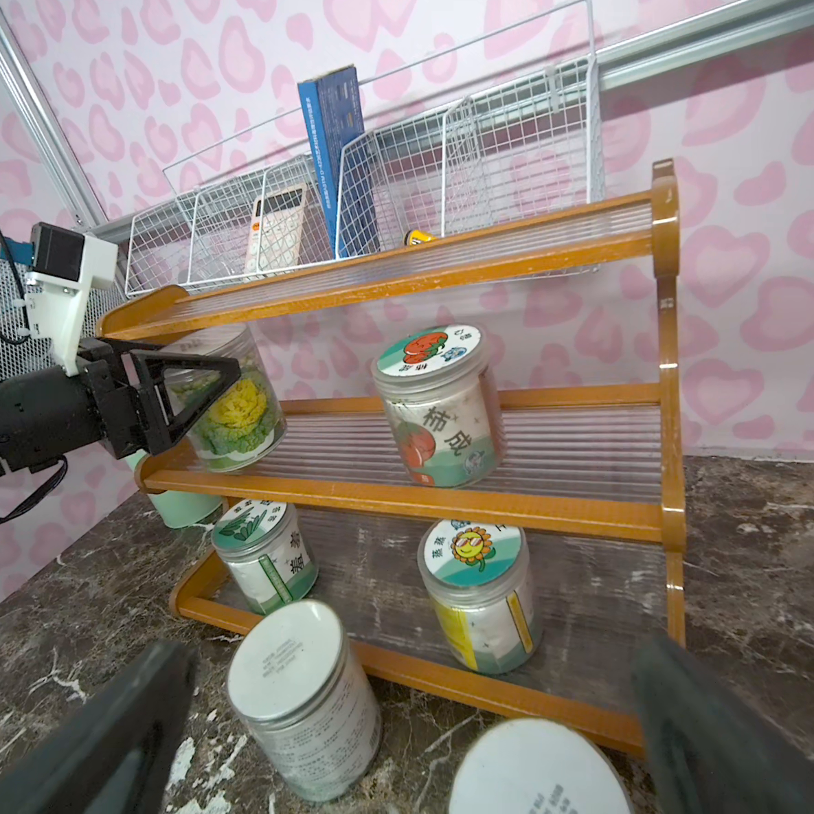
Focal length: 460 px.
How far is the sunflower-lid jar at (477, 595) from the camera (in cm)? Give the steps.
Actual span ≈ 7.6 cm
Edge pixels: (431, 604), (533, 585)
Apparent span = √((533 − 431)² + (604 − 585)²) = 104 px
Distance from the camera = focal length × actual span / apparent span = 460 × 7.6 / 104 = 33.6 cm
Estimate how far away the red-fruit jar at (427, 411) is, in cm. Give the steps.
Actual span ≈ 7.7 cm
Edge pixels: (388, 420), (497, 396)
Apparent span = √((497 − 388)² + (420 − 396)²) = 112 px
Distance from the camera = focal length × actual span / apparent span = 460 × 7.7 / 112 = 31.6 cm
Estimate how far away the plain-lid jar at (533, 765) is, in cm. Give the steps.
Actual span ≈ 7.3 cm
Edge pixels: (460, 765), (611, 765)
Apparent span = 611 − 460 = 151 px
Distance from the camera = focal length × actual span / apparent span = 460 × 7.3 / 151 = 22.2 cm
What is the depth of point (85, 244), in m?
0.317
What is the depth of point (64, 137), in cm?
75.1
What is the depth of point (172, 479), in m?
0.461
